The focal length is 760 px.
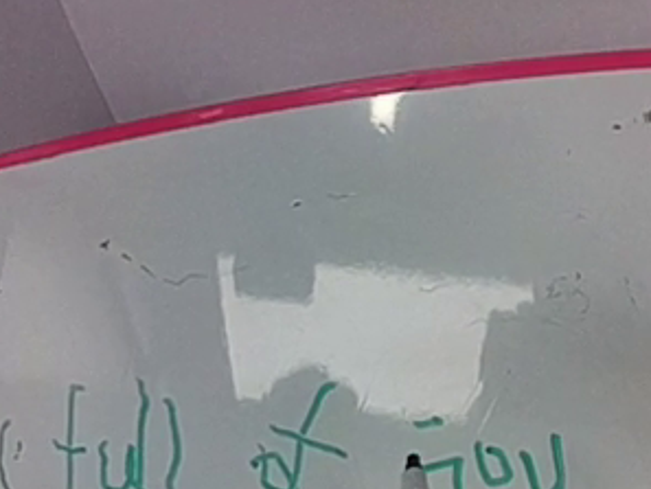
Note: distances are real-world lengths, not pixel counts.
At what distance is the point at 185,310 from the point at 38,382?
0.247 feet

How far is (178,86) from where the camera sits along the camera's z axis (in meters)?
0.85

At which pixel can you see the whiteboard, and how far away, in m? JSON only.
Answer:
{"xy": [397, 202], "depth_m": 0.236}

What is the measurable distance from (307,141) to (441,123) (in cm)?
4.3

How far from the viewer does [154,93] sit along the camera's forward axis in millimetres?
884

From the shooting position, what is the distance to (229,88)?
804mm

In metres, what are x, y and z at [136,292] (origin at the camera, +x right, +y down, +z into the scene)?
(-0.068, 0.016, 0.267)

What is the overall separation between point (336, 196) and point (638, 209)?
0.09 meters

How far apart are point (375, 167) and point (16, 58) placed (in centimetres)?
73.2

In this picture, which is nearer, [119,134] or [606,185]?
[606,185]

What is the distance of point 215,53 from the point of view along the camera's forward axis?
0.78 meters

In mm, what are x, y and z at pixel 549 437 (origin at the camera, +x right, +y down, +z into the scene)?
(70, 60, 223)

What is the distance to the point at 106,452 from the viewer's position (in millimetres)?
276

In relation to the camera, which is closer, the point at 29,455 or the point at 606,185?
the point at 606,185

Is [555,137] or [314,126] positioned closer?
[555,137]

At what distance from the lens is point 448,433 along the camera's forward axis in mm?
234

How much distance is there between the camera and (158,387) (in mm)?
267

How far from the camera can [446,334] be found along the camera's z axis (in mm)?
234
